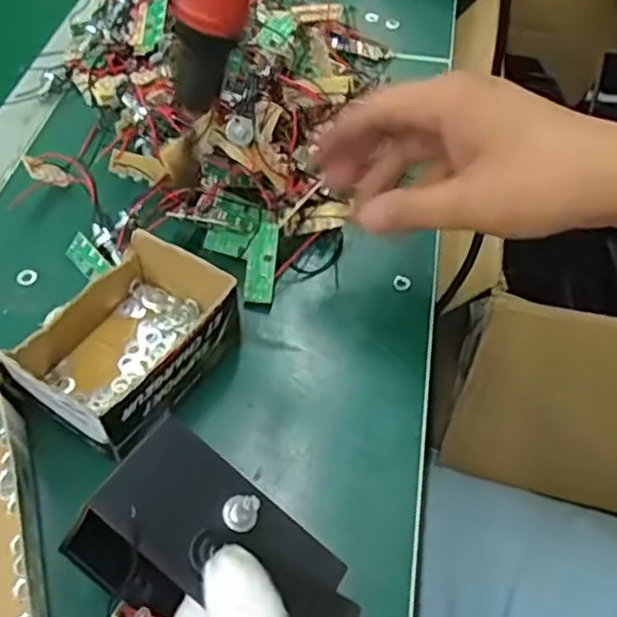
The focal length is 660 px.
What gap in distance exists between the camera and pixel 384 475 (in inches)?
13.59

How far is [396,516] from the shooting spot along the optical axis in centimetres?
33.3

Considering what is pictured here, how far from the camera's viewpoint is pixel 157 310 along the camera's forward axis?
385 millimetres

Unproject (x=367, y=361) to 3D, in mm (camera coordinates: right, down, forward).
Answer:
(34, 30, 382)

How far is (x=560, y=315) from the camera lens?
15.57 inches

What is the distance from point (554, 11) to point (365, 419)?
468 millimetres

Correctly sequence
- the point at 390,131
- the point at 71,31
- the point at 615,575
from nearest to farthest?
the point at 390,131
the point at 615,575
the point at 71,31

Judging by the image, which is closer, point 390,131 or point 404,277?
point 390,131

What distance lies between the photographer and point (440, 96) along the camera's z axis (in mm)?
310

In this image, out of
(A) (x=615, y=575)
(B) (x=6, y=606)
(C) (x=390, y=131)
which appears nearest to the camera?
(B) (x=6, y=606)

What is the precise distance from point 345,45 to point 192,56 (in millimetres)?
264

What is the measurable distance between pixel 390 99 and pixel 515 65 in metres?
0.398

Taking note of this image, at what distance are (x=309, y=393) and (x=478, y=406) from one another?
161mm

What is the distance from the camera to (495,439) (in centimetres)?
49.1

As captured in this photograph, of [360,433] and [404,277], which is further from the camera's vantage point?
[404,277]

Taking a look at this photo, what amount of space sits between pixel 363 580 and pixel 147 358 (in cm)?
16.3

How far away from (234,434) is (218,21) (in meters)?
0.202

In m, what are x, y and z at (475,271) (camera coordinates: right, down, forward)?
(0.104, -0.023, 0.413)

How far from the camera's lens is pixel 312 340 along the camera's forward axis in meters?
0.388

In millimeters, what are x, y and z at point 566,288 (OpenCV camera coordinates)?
(179, -14, 462)

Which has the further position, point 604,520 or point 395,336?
point 604,520

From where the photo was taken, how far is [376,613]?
30.0 cm

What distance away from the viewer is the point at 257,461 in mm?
341
